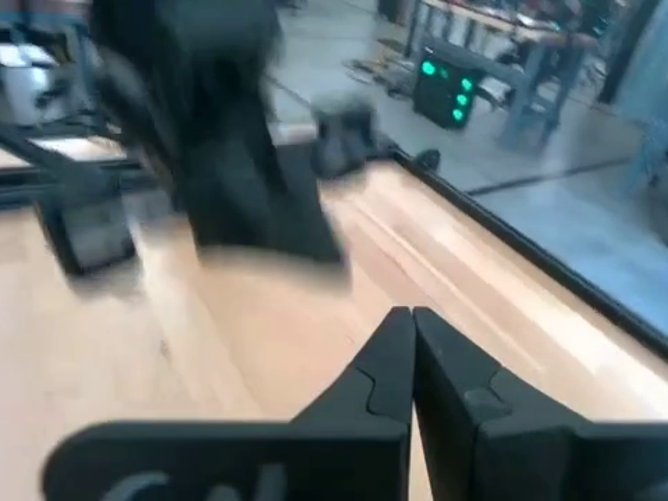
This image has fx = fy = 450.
<question>In the actual world, pixel <153, 297> is how far from pixel <457, 138>?</question>
<answer>337.6 centimetres.</answer>
<question>Is pixel <362, 27> in front of pixel <43, 103>, as seen from the camera?</question>
<answer>No.</answer>
<question>So how far away from us is pixel <280, 279> in this picture?</question>
<answer>53.5 centimetres.</answer>
<question>Report the depth value at pixel <153, 297>.</question>
<answer>48.7 centimetres.</answer>
<question>distance camera pixel <203, 73></question>
<answer>19.6 centimetres.</answer>
<question>Say whether pixel <457, 138> is located less than 500 centimetres from the camera that shot this.</question>
<answer>Yes.</answer>
<question>Between pixel <362, 27> and pixel <210, 31>, how far is it?</question>
<answer>541.6 centimetres.</answer>
<question>depth from camera for pixel <210, 31></question>
<answer>19.6 centimetres.</answer>
